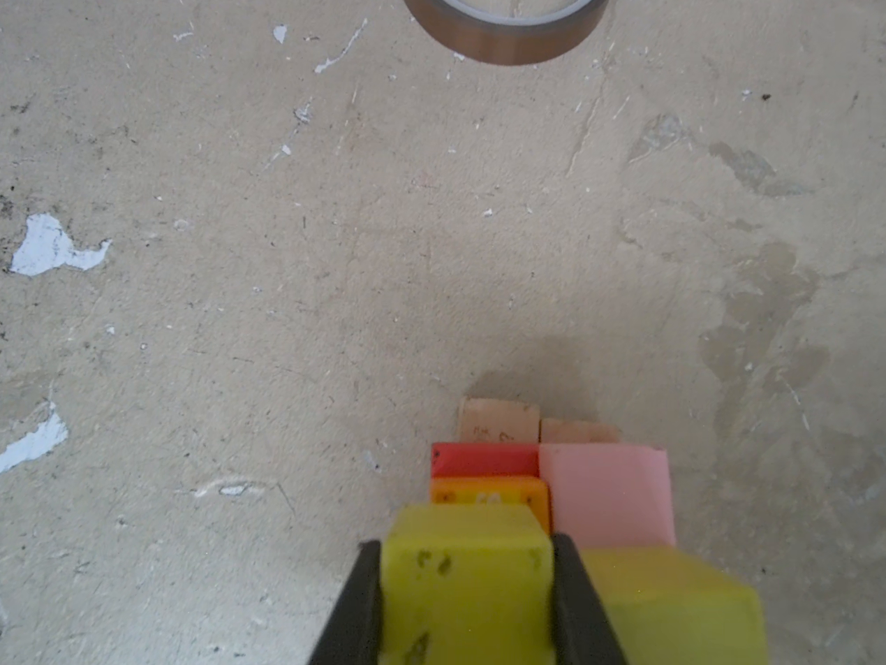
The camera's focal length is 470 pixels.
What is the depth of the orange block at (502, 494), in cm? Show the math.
Actual size ≈ 2.8 cm
Opposite edges: (438, 477), (550, 508)
Size in the image = √((550 - 438)² + (508 - 477)²) = 116 px
Depth = focal length × actual size / size in the image = 470 × 2.8 / 116 = 11.3 cm
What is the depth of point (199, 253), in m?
0.165
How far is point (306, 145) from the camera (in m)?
0.177
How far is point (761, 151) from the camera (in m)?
0.190
